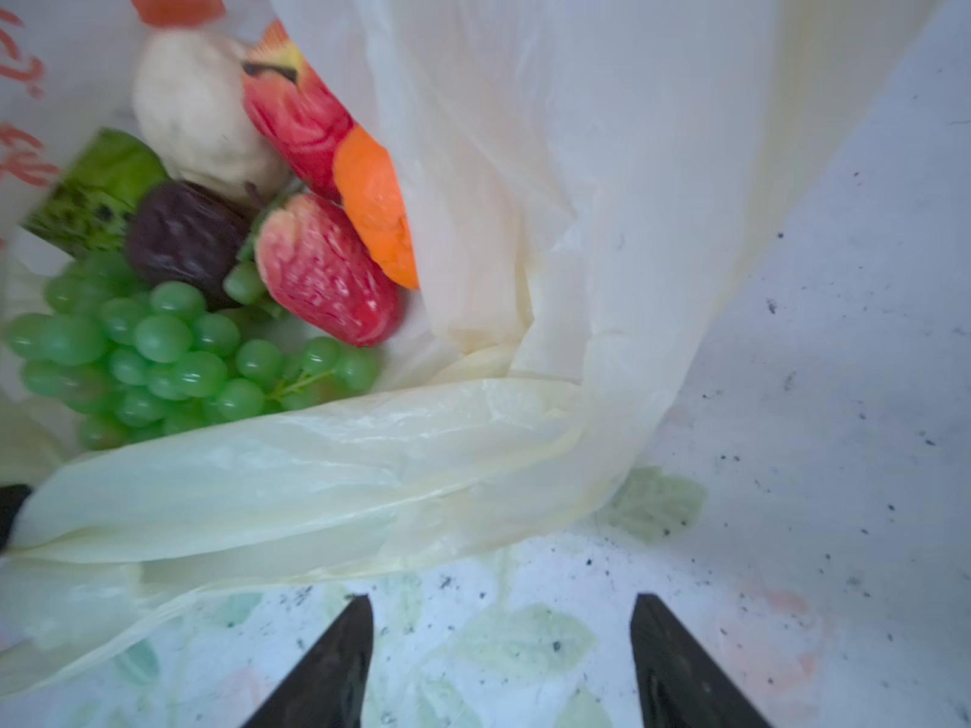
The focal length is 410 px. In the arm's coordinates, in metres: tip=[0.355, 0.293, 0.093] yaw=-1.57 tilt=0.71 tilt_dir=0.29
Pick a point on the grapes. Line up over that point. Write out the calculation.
Grapes: pixel (173, 352)
Going straight down, the gripper lands at: (546, 553)
Offset right in the image ≈ -0.151 m
Offset up in the image ≈ 0.080 m
Image right, in the arm's axes = (cos(yaw), sin(yaw)) = (cos(-1.57), sin(-1.57)) = (0.001, -1.000)
Image up, in the arm's axes = (-sin(yaw), cos(yaw)) = (1.000, 0.001)
Move = offset right × image right + offset up × image up = -0.151 × (0.001, -1.000) + 0.080 × (1.000, 0.001) = (0.080, 0.151) m
Target = tip + move = (0.355, 0.293) + (0.080, 0.151) = (0.435, 0.444) m
Length of the move = √(0.080² + 0.151²) = 0.171 m
Lined up before the move (within 0.02 m)? 0.171 ≥ 0.02, so no
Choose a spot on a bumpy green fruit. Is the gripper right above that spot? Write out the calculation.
Bumpy green fruit: pixel (98, 188)
Going straight down, the gripper lands at: (546, 553)
Offset right in the image ≈ -0.199 m
Offset up in the image ≈ 0.156 m
Image right, in the arm's axes = (cos(yaw), sin(yaw)) = (cos(-1.57), sin(-1.57)) = (0.001, -1.000)
Image up, in the arm's axes = (-sin(yaw), cos(yaw)) = (1.000, 0.001)
Move = offset right × image right + offset up × image up = -0.199 × (0.001, -1.000) + 0.156 × (1.000, 0.001) = (0.156, 0.199) m
Target = tip + move = (0.355, 0.293) + (0.156, 0.199) = (0.511, 0.492) m
Length of the move = √(0.156² + 0.199²) = 0.253 m
Lined up (within 0.02 m)? 0.253 ≥ 0.02, so no
